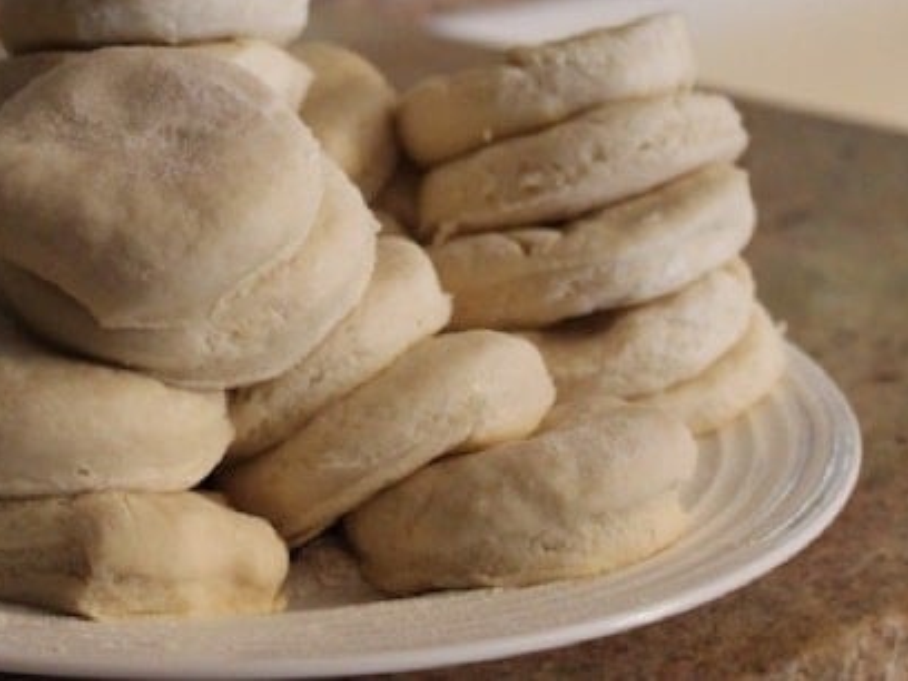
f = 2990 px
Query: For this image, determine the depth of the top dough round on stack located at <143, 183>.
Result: 58.6 cm
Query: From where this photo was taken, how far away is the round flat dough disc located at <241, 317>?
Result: 58.7 cm
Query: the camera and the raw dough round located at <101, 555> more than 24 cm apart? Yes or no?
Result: yes
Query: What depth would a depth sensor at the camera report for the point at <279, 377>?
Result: 60.3 cm
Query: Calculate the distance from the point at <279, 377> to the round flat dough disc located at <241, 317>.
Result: 2.2 cm
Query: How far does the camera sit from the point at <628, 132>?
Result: 66.8 cm
